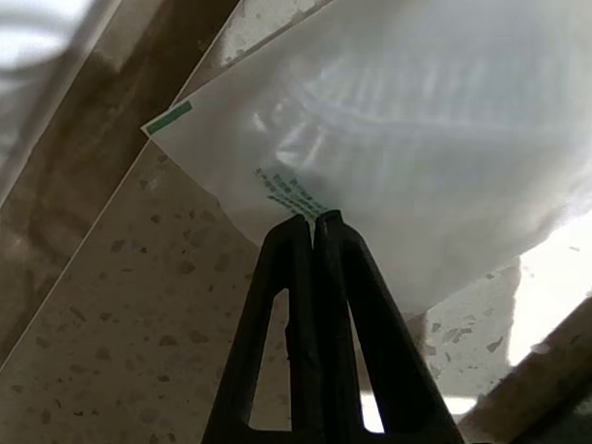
Query: How much distance separates the camera from the flat translucent white packet at (x=442, y=107)? Reply in plain English.
Result: Maybe 12.8cm.
Query: Report the depth value at the surface at (x=224, y=271). Reply in plain English.
Result: Its depth is about 14.9cm.
Query: What is the distance between the camera and the surface at (x=446, y=293)? Reply in plain English.
Result: Roughly 14.9cm.
